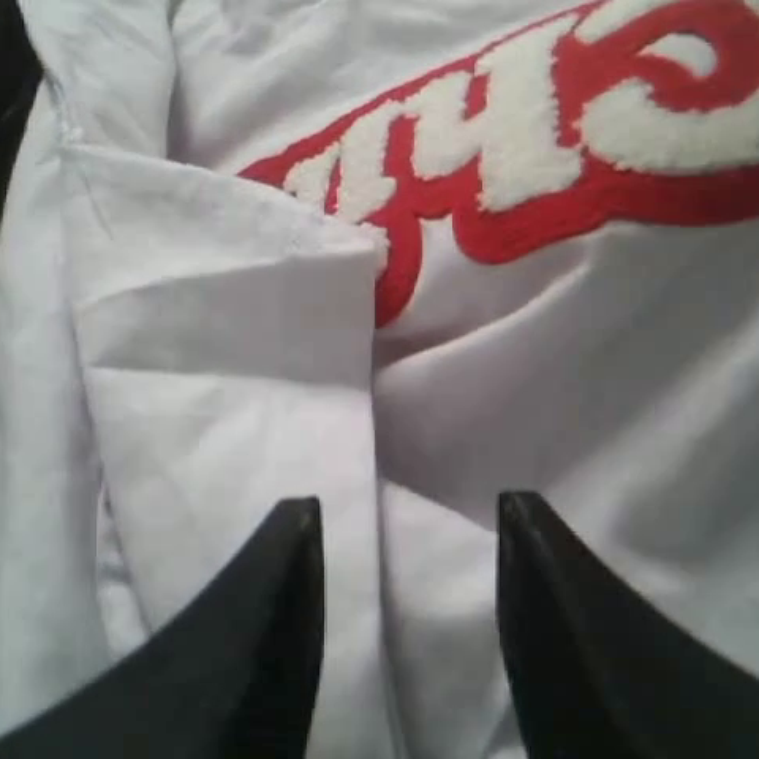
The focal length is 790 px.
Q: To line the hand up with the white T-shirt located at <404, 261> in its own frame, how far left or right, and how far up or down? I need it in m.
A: 0.002 left, 0.027 up
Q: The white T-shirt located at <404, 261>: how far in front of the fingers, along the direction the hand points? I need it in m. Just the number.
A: 0.086
